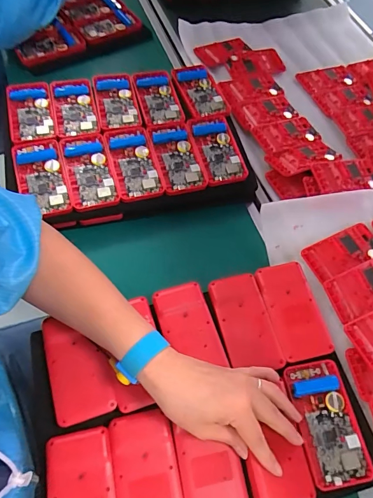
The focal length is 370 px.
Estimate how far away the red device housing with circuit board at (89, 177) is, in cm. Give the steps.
Edge pixels: (82, 136), (97, 208)
Actual span ≈ 10.2 cm
Span in pixels = √((97 − 82)² + (208 − 136)²) = 74 px
Depth = focal length × actual span ÷ span in pixels = 370 × 10.2 ÷ 74 = 51.0 cm
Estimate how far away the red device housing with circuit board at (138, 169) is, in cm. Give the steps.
Edge pixels: (125, 129), (146, 199)
Actual span ≈ 10.3 cm
Span in pixels = √((146 − 125)² + (199 − 129)²) = 73 px
Depth = focal length × actual span ÷ span in pixels = 370 × 10.3 ÷ 73 = 52.2 cm
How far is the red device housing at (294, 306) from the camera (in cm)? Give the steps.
Edge pixels: (276, 265), (311, 358)
Actual span ≈ 12.3 cm
Span in pixels = √((311 − 276)² + (358 − 265)²) = 99 px
Depth = focal length × actual span ÷ span in pixels = 370 × 12.3 ÷ 99 = 46.0 cm
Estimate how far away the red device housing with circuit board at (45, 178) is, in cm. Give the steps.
Edge pixels: (34, 142), (48, 216)
Actual span ≈ 10.1 cm
Span in pixels = √((48 − 34)² + (216 − 142)²) = 75 px
Depth = focal length × actual span ÷ span in pixels = 370 × 10.1 ÷ 75 = 49.8 cm
